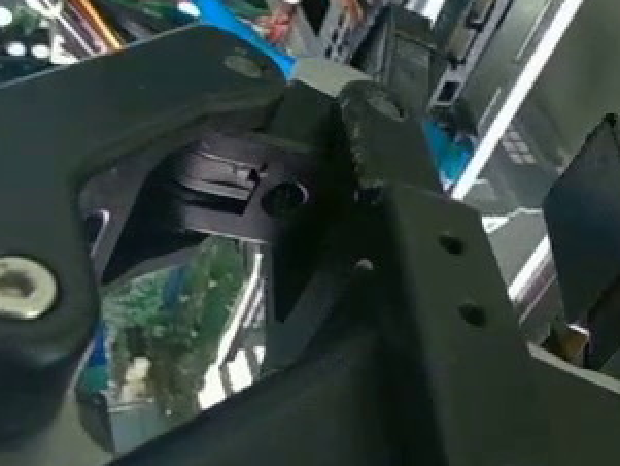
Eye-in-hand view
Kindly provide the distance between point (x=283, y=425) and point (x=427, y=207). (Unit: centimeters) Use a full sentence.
The direct distance between point (x=283, y=425) and point (x=427, y=207) works out to 3 cm.
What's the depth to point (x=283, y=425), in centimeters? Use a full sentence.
The range from the camera to point (x=283, y=425) is 7 cm.
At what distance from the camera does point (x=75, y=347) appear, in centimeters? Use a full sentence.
The camera is separated from point (x=75, y=347) by 7 cm.
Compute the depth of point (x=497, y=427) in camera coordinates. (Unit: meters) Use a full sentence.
Seen from the camera, point (x=497, y=427) lies at a depth of 0.07 m.
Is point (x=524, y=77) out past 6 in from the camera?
yes
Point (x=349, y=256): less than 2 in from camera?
no
